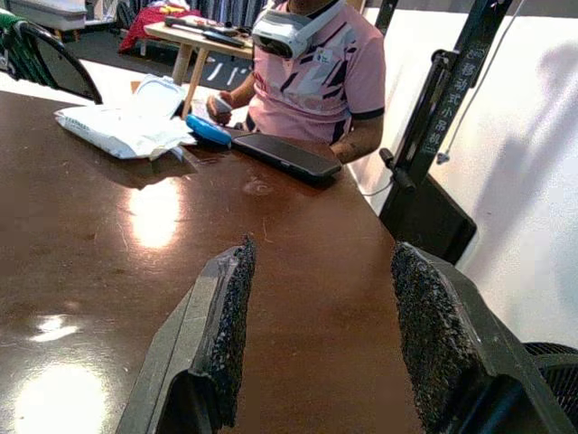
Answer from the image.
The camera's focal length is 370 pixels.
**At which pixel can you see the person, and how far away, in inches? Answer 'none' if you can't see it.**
[316, 63], 35.2 inches

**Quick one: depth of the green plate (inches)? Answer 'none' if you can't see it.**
none

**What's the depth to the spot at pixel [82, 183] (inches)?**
Somewhere near 15.0 inches.

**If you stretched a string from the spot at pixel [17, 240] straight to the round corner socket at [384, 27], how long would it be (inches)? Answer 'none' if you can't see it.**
none

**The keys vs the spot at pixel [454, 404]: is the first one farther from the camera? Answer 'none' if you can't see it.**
none

